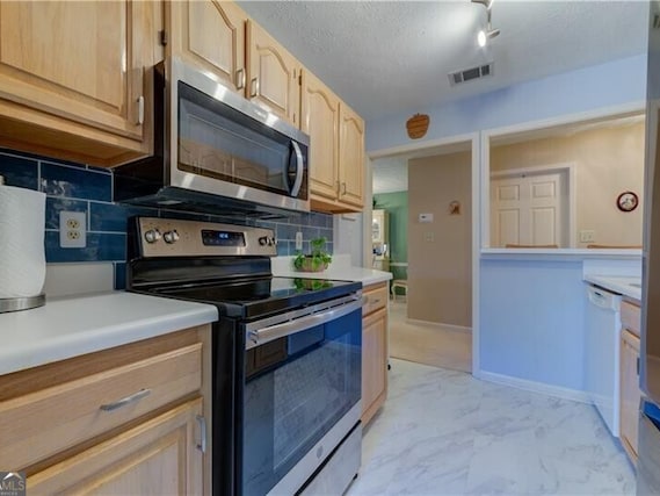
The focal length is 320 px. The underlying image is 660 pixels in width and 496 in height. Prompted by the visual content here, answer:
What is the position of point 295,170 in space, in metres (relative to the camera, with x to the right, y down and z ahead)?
(-0.16, -0.35, 1.44)

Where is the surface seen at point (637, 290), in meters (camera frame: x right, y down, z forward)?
(1.38, 0.19, 1.45)

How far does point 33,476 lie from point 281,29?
2.12m

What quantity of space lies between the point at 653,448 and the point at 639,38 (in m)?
2.43

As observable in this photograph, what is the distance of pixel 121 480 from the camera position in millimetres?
660

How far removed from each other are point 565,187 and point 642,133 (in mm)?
835

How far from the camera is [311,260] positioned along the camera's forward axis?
211cm

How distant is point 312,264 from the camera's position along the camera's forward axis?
2.10m

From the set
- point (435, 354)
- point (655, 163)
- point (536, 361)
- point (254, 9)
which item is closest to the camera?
point (655, 163)

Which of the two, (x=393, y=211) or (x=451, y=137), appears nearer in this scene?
(x=451, y=137)

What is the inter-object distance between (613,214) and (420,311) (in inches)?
96.5

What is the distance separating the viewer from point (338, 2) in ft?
5.35

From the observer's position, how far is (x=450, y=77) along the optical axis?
2.35 m

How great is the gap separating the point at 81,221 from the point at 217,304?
2.10ft

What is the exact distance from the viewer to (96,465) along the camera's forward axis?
2.02 feet

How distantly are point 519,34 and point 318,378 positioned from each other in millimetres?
2216

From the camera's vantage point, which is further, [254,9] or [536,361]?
[536,361]

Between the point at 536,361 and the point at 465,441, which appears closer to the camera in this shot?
the point at 465,441

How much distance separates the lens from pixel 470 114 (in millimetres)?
2674

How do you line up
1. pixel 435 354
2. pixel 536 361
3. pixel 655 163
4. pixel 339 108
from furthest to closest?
pixel 435 354
pixel 536 361
pixel 339 108
pixel 655 163

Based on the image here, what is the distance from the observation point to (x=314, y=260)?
211 cm

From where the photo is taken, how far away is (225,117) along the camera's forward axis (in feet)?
3.78

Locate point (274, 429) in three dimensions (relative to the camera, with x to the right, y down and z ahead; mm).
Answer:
(-171, 555, 969)
